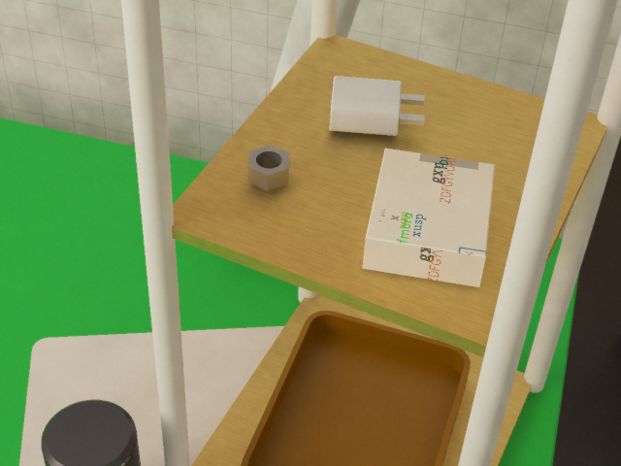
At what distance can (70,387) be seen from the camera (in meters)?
0.935

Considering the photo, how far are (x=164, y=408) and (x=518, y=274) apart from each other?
332 mm

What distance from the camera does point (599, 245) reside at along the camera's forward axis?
235.8 centimetres

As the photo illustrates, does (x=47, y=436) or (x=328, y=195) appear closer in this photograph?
(x=328, y=195)

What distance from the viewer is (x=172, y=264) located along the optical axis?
678 millimetres

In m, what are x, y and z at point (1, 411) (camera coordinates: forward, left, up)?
(0.918, 0.262, -0.151)

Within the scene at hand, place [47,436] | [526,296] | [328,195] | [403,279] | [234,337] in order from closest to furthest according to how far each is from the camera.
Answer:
[526,296], [403,279], [328,195], [47,436], [234,337]

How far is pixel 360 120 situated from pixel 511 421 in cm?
33.7

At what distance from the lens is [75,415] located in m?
0.767

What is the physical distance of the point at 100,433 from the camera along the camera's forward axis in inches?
29.79

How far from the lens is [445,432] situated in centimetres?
87.4

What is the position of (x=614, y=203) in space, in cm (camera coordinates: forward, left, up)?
(245.8, -69.0, 6.7)

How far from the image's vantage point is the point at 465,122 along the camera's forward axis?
2.435 feet

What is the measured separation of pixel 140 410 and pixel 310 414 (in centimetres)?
14.5

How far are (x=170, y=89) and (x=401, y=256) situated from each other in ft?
2.446

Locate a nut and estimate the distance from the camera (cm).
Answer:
(269, 167), 70.0 cm

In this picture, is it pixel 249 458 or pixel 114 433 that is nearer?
pixel 114 433

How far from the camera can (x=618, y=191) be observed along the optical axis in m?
2.487

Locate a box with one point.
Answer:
(430, 217)
